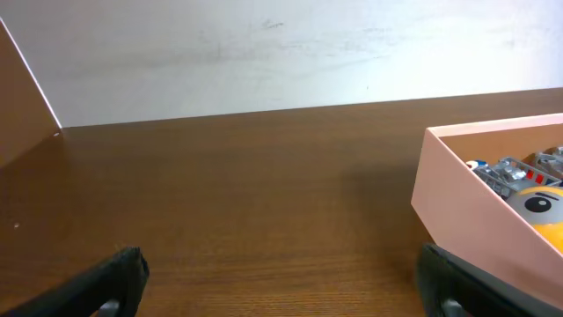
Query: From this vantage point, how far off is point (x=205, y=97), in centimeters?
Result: around 60.7 centimeters
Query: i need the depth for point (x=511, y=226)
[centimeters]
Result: around 18.6 centimeters
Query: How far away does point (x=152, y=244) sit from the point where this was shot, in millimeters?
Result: around 330 millimeters
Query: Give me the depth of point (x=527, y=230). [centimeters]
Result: around 17.3 centimeters
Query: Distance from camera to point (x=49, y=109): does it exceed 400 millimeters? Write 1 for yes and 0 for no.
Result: 1
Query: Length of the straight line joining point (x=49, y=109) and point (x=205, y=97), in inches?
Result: around 14.0 inches
